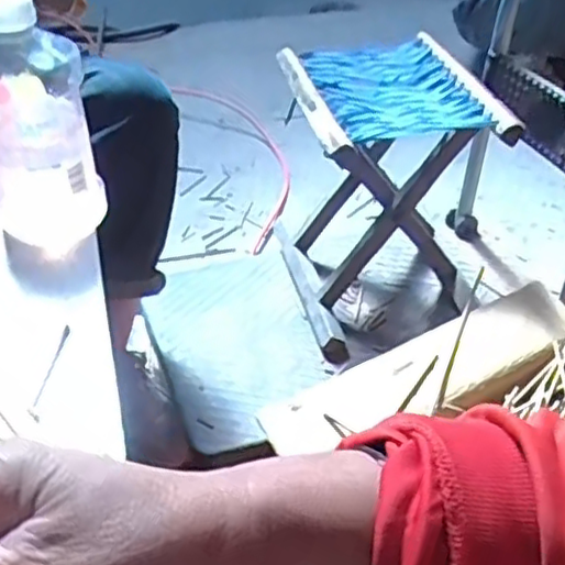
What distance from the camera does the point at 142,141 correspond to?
88.5cm

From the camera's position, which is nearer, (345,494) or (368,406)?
(345,494)

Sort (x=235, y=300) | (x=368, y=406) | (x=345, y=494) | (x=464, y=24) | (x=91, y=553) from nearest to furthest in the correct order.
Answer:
(x=91, y=553), (x=345, y=494), (x=368, y=406), (x=235, y=300), (x=464, y=24)

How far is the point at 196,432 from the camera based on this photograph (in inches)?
36.18

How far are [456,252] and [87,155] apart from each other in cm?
73.2

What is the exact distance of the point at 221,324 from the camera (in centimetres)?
106.0

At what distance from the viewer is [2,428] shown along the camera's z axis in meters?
0.50

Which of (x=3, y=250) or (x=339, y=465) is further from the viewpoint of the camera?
(x=3, y=250)

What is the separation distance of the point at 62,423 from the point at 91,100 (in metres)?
0.44

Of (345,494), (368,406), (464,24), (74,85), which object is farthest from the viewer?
(464,24)

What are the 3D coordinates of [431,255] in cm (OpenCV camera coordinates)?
(21.8, -3.9, 111.0)

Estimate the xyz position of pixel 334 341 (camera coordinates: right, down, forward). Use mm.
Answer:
(70, 79, 1015)

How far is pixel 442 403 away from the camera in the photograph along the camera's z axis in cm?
80.1

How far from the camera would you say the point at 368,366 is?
0.82 m

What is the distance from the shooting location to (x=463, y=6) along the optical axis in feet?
6.82

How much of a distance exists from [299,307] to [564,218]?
63.8cm

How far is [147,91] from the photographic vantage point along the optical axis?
85.5 cm

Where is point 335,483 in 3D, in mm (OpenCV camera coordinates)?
(19, 70, 261)

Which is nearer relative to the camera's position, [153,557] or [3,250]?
[153,557]

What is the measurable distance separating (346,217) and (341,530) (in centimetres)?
127.8

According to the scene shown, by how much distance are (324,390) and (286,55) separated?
0.53 m

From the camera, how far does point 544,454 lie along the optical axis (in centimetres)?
28.1

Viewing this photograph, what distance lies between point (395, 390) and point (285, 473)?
0.56 m
